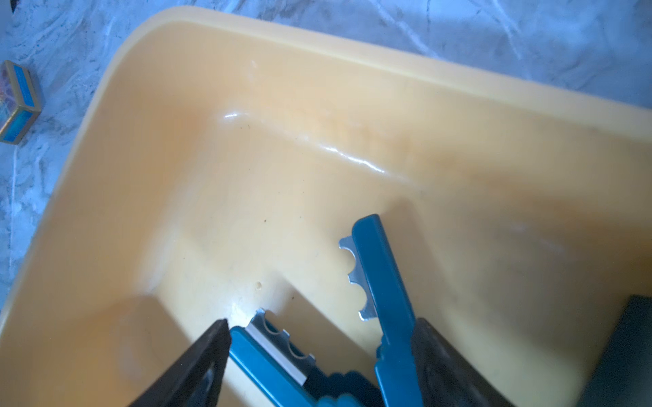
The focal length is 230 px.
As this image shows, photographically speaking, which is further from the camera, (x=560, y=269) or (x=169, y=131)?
(x=169, y=131)

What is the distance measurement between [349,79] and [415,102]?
0.093 feet

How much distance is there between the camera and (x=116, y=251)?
6.26 inches

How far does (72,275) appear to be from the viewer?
142 millimetres

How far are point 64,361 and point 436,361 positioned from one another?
0.211 meters

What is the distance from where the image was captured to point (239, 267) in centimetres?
16.4

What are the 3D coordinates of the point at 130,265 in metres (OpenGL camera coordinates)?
(-0.142, -0.044, -0.169)

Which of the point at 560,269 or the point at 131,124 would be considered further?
the point at 131,124

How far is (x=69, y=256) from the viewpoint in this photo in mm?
137

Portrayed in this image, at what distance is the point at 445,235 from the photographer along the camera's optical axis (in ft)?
0.419

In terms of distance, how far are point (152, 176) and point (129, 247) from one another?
52 millimetres

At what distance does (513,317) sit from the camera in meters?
0.114

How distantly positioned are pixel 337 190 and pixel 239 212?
0.075 meters

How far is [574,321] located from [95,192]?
26.1 cm

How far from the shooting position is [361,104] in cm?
10.7

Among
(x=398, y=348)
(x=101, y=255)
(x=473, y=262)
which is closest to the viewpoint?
(x=398, y=348)

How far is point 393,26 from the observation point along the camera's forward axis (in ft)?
0.497

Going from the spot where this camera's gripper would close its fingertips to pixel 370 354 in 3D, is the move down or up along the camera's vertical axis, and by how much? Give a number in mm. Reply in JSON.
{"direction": "down", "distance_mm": 32}

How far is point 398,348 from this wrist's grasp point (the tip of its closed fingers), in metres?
0.034

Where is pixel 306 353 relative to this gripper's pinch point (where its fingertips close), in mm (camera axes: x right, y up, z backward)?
(-10, -37, -47)

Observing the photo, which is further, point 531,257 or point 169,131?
point 169,131

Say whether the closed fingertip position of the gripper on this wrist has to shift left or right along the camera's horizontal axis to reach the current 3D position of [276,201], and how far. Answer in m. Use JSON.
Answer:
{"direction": "left", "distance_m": 0.032}

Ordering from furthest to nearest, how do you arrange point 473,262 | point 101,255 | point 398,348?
point 101,255
point 473,262
point 398,348

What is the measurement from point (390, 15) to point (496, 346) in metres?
0.193

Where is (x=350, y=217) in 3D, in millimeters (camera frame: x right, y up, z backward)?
(18, -9, -142)

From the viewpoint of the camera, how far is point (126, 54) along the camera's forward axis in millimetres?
118

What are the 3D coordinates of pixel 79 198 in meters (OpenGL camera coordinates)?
(-0.140, 0.002, -0.131)
